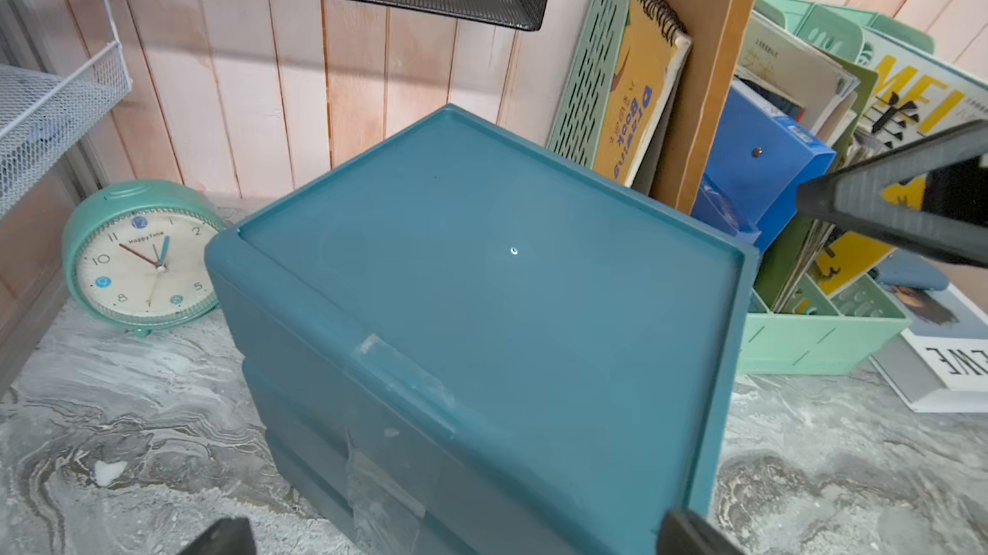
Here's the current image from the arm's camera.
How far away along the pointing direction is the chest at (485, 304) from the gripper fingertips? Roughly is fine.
4 inches.
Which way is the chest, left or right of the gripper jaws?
Right.
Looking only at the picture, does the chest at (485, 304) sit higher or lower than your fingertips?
Higher.
